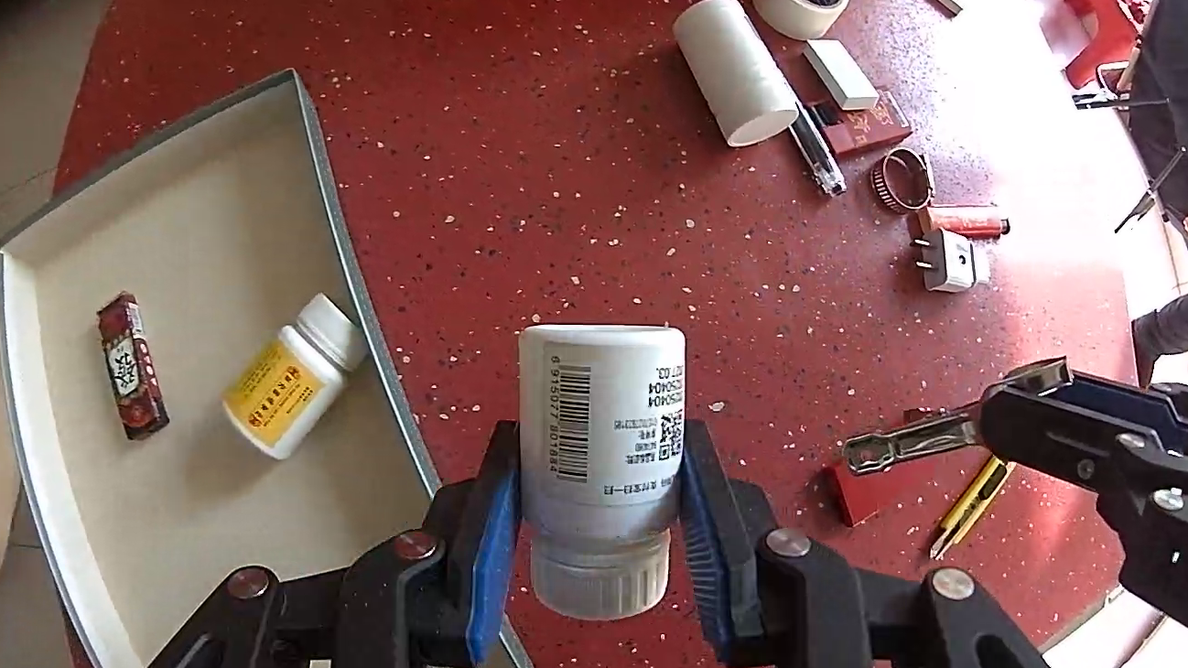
Question: Before I do anything, I need to know how wide the white barcoded bottle @ (599, 405) is.
Answer: 2.9 cm

Question: Between the white barcoded bottle @ (599, 405) and the small red box, what's closest to the camera?
Answer: the white barcoded bottle

Question: Need the closer of the grey-rimmed white tray and the yellow-labelled white bottle @ (293, 382) to the camera.
Answer: the yellow-labelled white bottle

